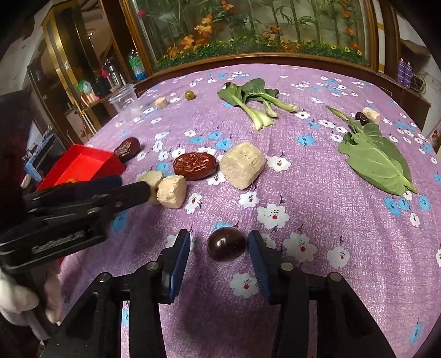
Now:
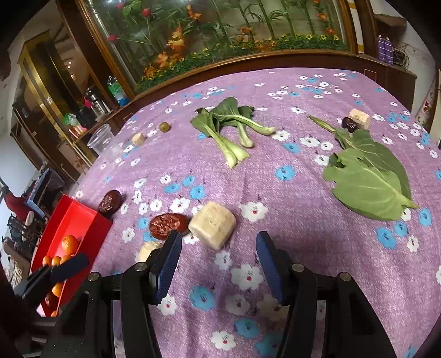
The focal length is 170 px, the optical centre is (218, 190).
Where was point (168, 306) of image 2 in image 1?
hidden
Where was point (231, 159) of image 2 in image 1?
[258, 122]
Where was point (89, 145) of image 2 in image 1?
[110, 100]
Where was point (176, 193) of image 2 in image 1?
[201, 144]
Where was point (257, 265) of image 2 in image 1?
[283, 204]
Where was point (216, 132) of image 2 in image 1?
[243, 103]
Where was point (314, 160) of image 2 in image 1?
[330, 137]
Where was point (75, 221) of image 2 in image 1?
[81, 170]
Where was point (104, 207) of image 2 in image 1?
[120, 152]
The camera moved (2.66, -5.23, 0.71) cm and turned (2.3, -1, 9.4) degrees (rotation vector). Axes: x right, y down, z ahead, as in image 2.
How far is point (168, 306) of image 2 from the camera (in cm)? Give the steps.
In image 1: hidden, so can't triangulate
Estimated depth ≈ 12.6 cm
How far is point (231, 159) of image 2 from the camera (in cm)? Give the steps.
In image 1: (258, 122)
Lens distortion: too large to triangulate
Estimated depth ≈ 20.7 cm
